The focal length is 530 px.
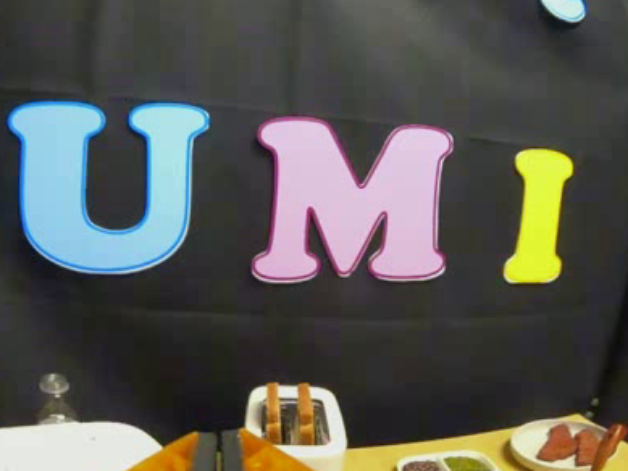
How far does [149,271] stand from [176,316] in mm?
97

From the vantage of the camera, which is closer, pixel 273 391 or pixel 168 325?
pixel 273 391

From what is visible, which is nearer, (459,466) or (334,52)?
(459,466)

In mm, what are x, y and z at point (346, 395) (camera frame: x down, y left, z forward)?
(332, -68, 904)

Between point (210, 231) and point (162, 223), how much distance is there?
0.080 m

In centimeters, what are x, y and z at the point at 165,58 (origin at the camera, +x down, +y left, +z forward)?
(-32.7, 23.5, 76.8)

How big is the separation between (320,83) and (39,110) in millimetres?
473

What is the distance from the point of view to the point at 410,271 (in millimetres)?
909

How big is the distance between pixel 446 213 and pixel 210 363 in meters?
0.508

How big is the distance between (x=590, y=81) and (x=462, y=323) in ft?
2.131

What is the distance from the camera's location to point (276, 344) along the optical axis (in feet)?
2.840

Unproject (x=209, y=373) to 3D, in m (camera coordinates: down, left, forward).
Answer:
(0.270, 0.171, 0.841)

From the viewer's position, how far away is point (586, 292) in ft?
3.347

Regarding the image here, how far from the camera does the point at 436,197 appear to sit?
2.988 feet

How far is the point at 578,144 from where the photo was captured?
3.219 feet

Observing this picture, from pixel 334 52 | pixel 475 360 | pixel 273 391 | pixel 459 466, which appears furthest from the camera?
pixel 475 360

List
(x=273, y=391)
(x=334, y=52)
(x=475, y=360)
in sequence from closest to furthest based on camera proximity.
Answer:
(x=273, y=391) → (x=334, y=52) → (x=475, y=360)

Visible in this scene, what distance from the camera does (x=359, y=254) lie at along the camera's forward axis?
885mm

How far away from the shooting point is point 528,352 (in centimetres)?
99.0

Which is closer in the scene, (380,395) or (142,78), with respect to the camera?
(142,78)

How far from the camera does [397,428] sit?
36.74 inches

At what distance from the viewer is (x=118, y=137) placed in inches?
29.91

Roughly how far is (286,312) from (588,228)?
673mm
